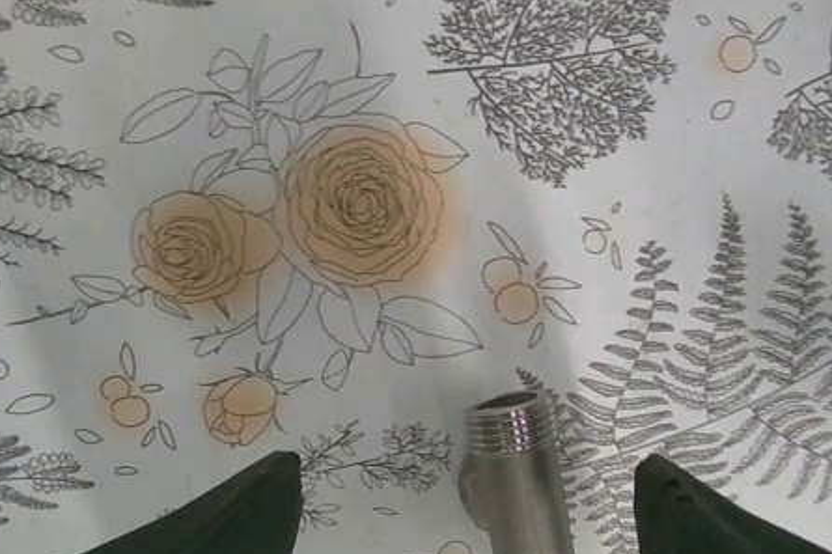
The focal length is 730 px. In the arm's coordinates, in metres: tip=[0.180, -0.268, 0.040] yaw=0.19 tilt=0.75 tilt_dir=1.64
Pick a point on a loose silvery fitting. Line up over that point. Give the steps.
Loose silvery fitting: pixel (519, 515)
Going straight down, the gripper lands at: (450, 435)
Error right in the image ≈ 0.013 m
Error up in the image ≈ -0.012 m
Image right, in the arm's axes = (cos(yaw), sin(yaw)) = (cos(0.19), sin(0.19)) = (0.982, 0.189)
Image up, in the arm's axes = (-sin(yaw), cos(yaw)) = (-0.189, 0.982)
Move = error right × image right + error up × image up = 0.013 × (0.982, 0.189) + (-0.012) × (-0.189, 0.982) = (0.015, -0.009) m
New position = tip + move = (0.180, -0.268) + (0.015, -0.009) = (0.195, -0.277) m
Distance to move = √(0.015² + (-0.009)²) = 0.017 m
Lined up to begin with (within 0.02 m)? 0.017 < 0.02, so yes
